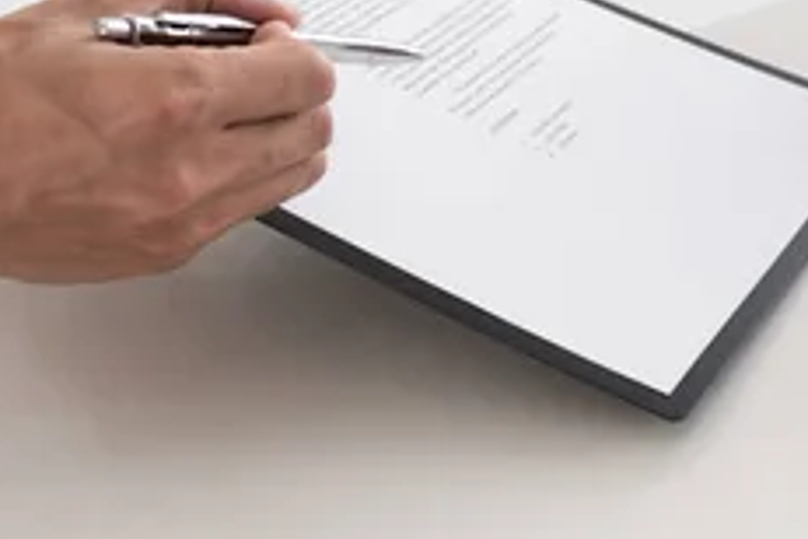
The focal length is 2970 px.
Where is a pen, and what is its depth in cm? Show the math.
Location: (236, 36)
Edges: (96, 22), (421, 54)
Size in pixels = √((421 − 96)² + (54 − 22)²) = 327 px
Actual size ≈ 10.6 cm
Depth = focal length × actual size / size in pixels = 2970 × 10.6 / 327 = 96.3 cm
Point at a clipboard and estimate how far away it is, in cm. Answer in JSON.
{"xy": [435, 292], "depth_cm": 95.8}
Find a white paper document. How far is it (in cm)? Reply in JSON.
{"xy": [519, 127], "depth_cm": 103.9}
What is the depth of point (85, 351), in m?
1.005
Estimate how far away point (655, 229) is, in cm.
101.3
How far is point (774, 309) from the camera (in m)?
1.002
